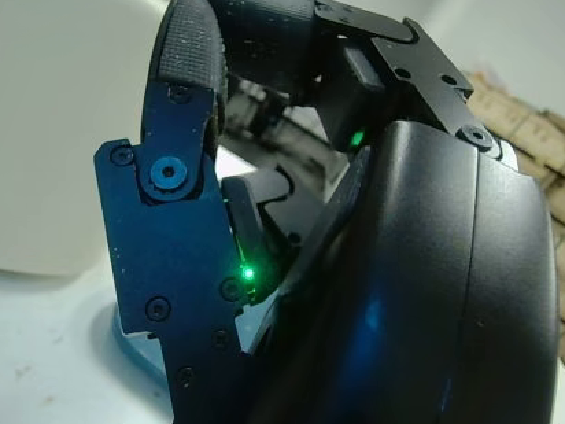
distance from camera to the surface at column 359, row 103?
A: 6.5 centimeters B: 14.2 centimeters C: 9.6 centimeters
C
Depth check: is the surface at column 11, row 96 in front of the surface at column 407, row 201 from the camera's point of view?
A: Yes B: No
B
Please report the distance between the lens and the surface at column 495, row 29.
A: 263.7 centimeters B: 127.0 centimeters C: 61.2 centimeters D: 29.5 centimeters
A
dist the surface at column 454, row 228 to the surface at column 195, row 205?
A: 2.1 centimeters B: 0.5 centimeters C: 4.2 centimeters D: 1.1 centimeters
C
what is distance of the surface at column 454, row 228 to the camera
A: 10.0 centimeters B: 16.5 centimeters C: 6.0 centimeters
C
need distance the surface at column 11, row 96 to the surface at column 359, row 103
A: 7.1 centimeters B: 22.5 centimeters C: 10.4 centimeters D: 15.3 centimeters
D
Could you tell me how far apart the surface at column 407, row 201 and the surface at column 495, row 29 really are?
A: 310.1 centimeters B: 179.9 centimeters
A
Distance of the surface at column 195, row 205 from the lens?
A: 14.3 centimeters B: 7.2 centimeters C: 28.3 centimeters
B
